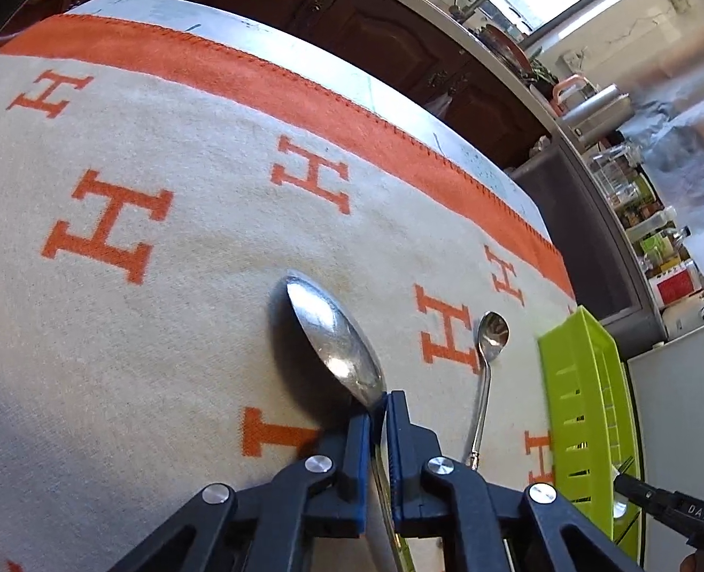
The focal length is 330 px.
When the surface at column 536, row 244 and the surface at column 446, row 260 are compared by distance to the camera, the closer is the surface at column 446, row 260.
The straight-line distance between the surface at column 356, row 61 and the surface at column 490, row 334 is 78.6 centimetres.
From the surface at column 446, row 260 to the surface at column 276, row 78 it is 18.0 centimetres.
Between the surface at column 490, row 334 and the surface at column 411, row 506, the greater distance from the camera belongs to the surface at column 490, row 334.
From the look of it, the surface at column 527, row 289 is 26.8 centimetres from the camera.
